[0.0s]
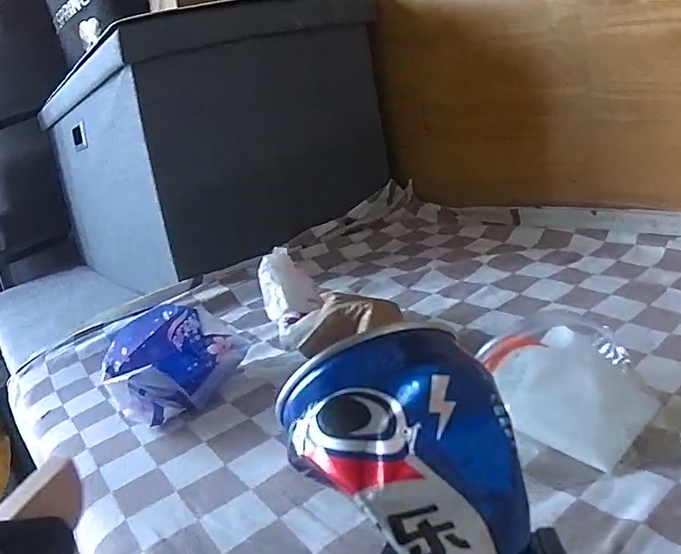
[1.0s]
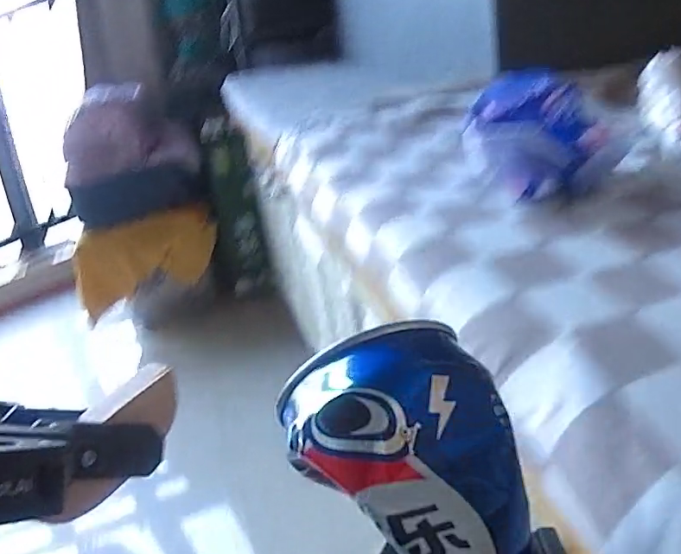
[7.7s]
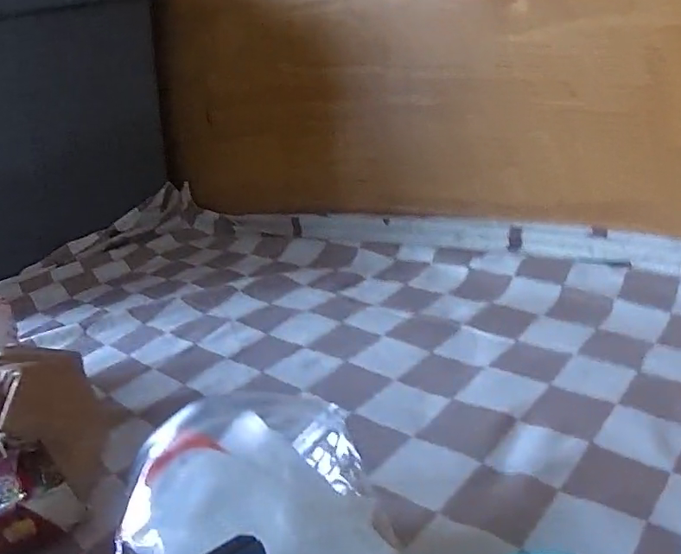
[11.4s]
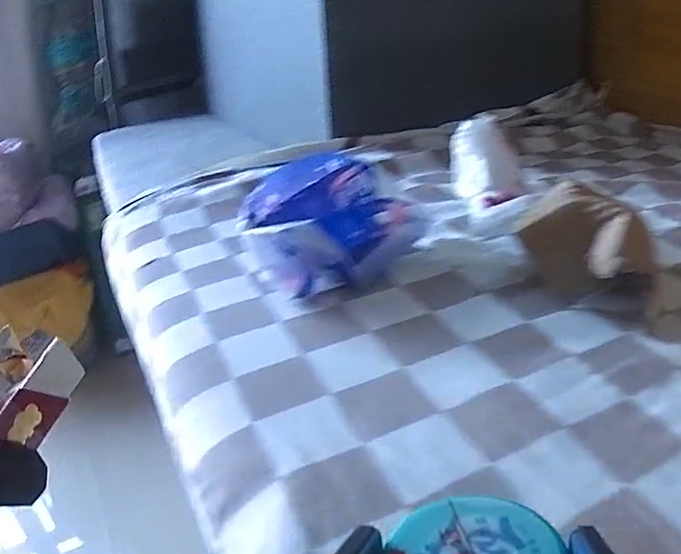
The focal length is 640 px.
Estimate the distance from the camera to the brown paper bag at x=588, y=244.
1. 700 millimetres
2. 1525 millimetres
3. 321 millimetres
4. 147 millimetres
3
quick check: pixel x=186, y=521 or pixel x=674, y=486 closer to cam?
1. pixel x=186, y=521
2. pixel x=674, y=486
2
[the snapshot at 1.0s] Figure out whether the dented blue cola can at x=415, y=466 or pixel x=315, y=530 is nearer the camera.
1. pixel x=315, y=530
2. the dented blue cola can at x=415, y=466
2
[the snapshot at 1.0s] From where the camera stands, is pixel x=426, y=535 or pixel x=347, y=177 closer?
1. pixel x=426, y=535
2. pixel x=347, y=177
1
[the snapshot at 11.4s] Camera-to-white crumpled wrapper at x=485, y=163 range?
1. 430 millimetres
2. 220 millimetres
1
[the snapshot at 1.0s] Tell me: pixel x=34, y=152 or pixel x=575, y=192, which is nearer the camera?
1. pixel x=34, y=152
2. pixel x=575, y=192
2
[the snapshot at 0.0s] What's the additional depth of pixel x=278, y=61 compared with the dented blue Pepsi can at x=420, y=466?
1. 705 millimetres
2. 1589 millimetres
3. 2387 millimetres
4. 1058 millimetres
1
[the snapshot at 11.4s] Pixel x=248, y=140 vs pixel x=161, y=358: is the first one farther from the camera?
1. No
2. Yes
2
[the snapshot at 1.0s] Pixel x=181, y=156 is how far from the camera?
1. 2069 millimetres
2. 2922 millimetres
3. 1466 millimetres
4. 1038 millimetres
3
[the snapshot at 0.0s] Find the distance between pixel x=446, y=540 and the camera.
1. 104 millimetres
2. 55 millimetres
1
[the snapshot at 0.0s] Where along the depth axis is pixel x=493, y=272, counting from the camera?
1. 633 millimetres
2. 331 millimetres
1
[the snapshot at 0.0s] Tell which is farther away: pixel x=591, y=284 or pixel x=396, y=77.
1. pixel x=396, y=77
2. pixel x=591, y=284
1
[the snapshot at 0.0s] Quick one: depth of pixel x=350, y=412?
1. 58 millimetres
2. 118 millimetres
2
